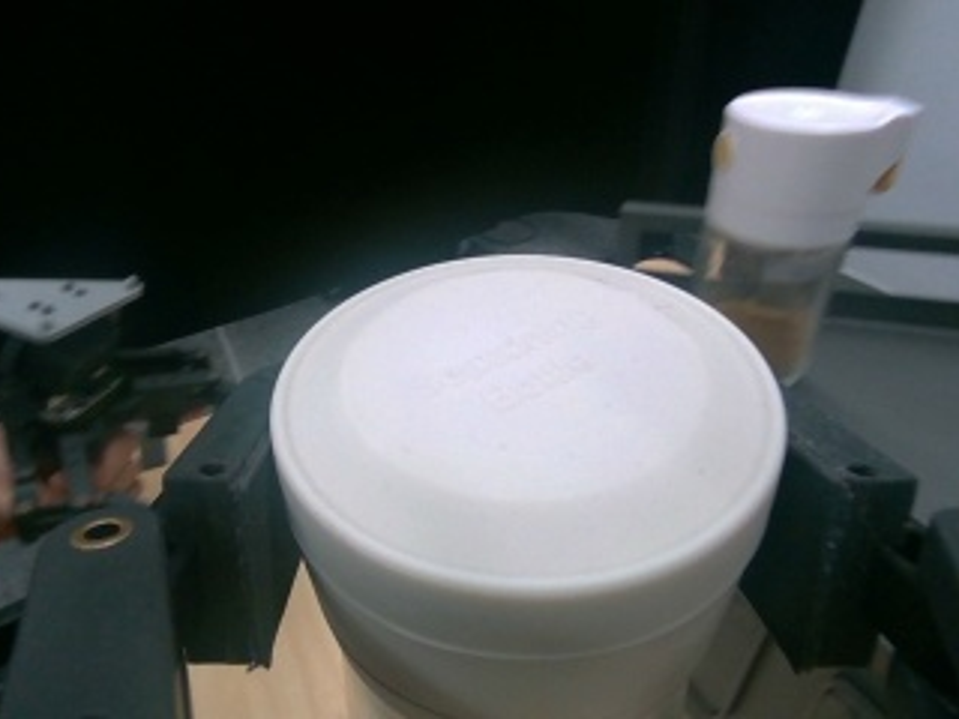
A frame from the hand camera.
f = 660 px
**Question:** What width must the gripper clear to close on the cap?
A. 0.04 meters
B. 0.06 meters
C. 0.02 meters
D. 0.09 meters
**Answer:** B

